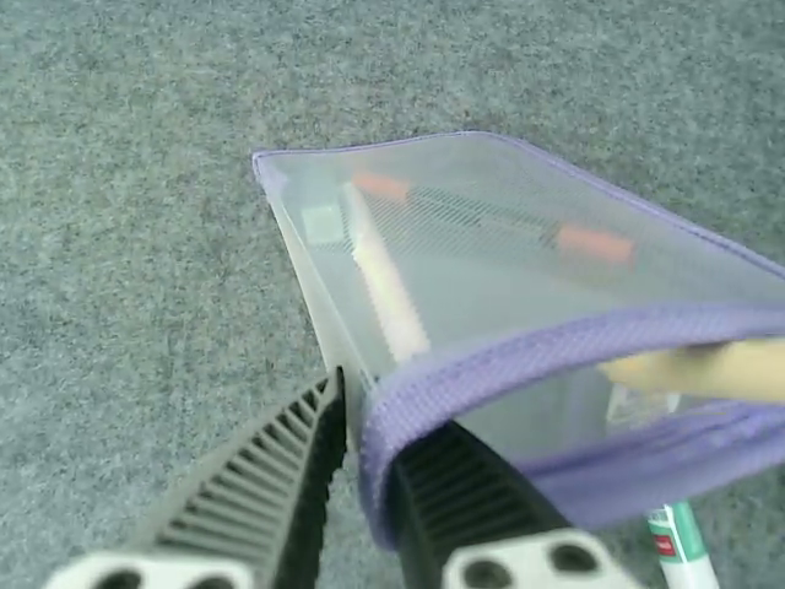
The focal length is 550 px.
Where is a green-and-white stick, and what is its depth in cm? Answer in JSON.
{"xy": [676, 549], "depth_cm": 24.1}
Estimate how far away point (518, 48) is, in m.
0.310
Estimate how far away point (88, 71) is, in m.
0.295
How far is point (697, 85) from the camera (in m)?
0.310
